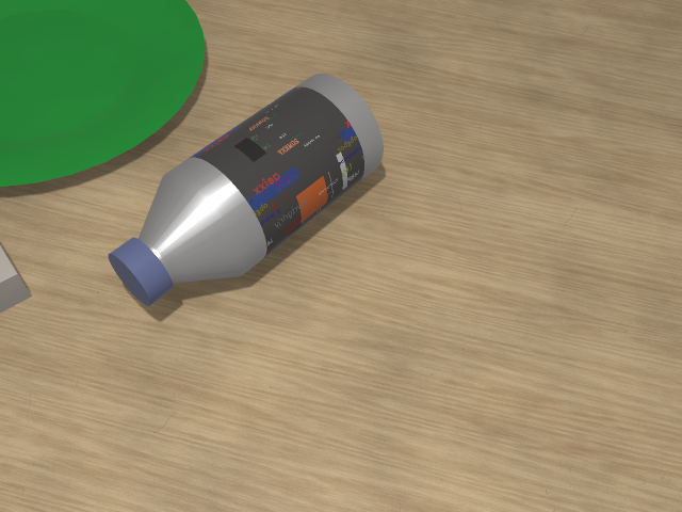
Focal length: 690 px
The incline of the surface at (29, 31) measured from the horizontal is 0 deg.
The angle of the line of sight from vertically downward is 35 deg.
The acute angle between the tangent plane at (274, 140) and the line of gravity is 81 deg.
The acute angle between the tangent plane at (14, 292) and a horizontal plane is 90 deg.
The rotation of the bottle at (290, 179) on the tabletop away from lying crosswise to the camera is 47 deg.
